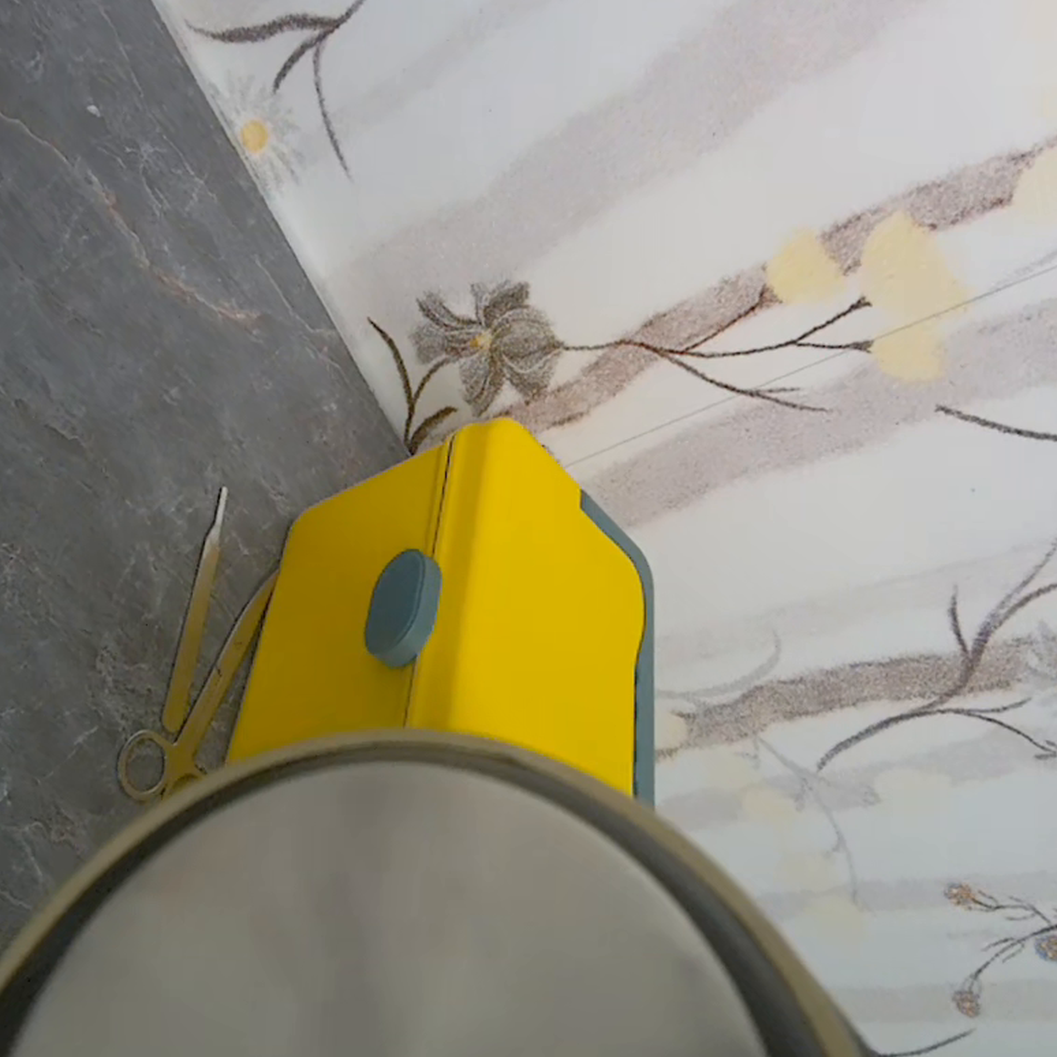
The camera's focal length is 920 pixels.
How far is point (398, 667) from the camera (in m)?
0.367
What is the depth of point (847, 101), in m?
0.457
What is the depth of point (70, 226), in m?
0.443
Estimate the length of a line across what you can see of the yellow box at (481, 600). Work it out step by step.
True size ≈ 18.8 cm
Edges: (278, 581), (650, 617)
Apparent size = √((650 − 278)² + (617 − 581)²) = 374 px
